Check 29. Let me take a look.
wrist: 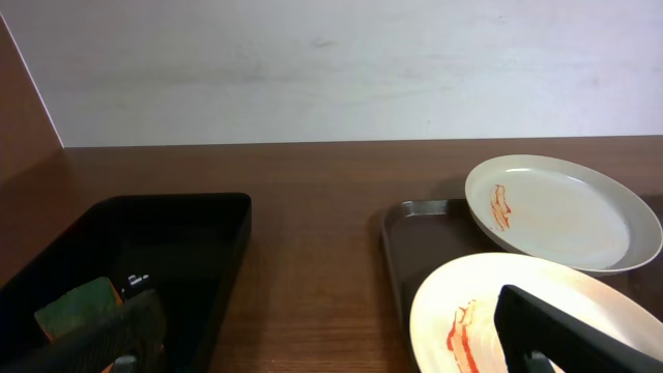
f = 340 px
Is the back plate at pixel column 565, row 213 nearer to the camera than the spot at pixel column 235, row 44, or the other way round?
The nearer one is the back plate at pixel column 565, row 213.
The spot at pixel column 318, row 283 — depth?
I'd say 32.9 centimetres.
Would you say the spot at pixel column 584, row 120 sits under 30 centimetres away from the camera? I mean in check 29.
Nope
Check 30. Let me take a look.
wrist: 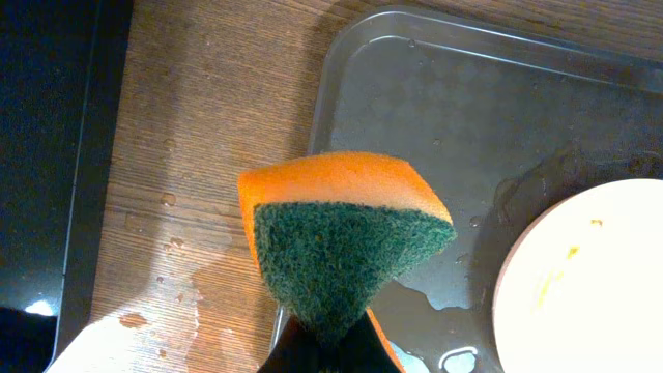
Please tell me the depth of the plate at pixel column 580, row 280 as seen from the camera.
About 25.0 centimetres.
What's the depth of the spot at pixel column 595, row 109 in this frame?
Approximately 24.0 centimetres.
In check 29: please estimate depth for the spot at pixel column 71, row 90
60.1 centimetres, roughly.
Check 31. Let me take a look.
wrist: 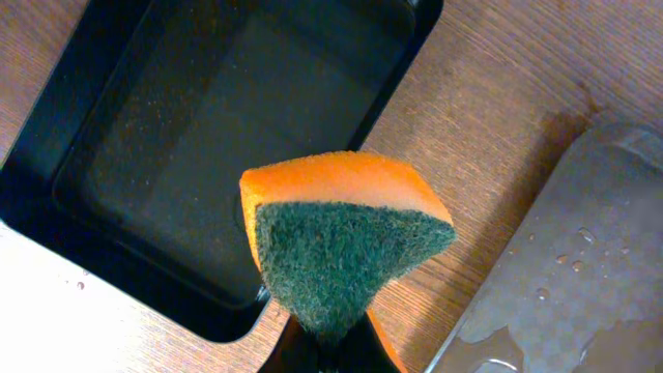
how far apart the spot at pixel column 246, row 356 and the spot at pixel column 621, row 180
Roughly 31.5 centimetres in a straight line.
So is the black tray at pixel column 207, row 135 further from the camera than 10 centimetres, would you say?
Yep
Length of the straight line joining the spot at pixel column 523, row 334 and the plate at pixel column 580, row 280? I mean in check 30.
About 5.9 centimetres, straight-line.
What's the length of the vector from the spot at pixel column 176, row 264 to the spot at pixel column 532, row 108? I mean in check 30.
Somewhere around 27.9 centimetres.
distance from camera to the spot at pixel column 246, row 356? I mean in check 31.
It's 26.0 centimetres away.
